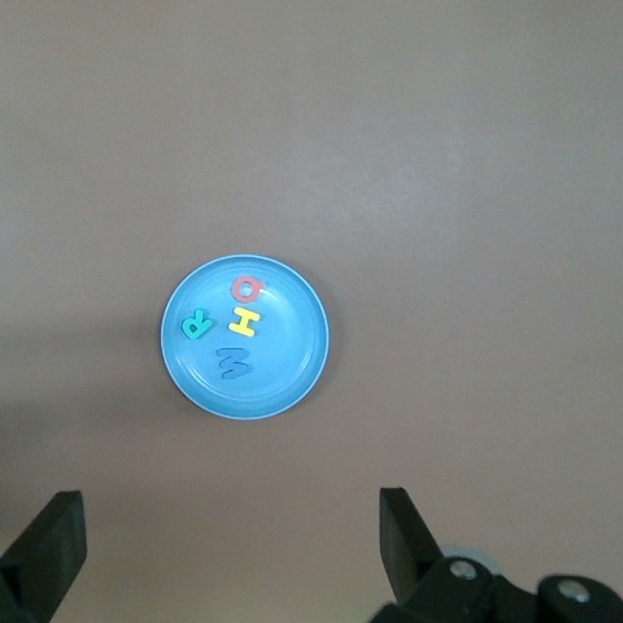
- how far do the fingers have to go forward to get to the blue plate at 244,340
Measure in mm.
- 445 mm.
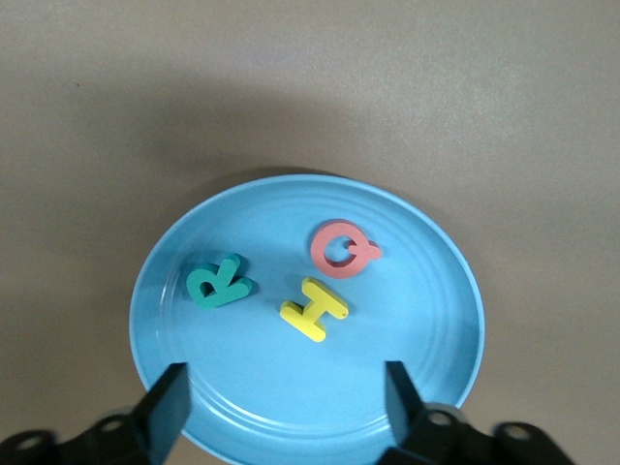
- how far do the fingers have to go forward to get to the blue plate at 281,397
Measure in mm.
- 71 mm.
